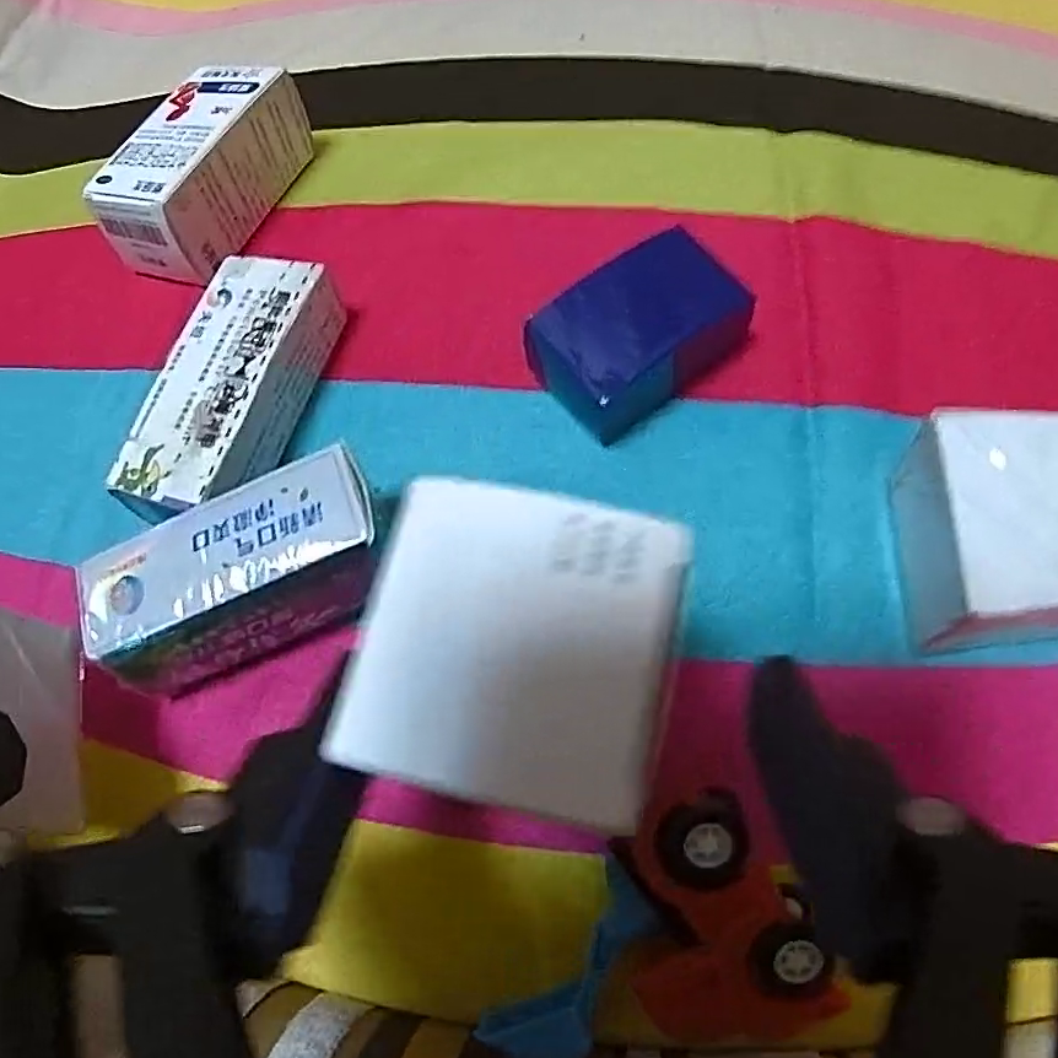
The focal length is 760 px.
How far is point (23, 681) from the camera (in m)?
0.116
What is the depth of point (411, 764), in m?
0.084
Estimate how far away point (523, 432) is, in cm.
18.3
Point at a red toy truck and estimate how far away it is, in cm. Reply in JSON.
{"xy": [729, 919], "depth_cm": 10.3}
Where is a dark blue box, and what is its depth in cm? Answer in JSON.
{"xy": [637, 330], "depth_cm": 16.6}
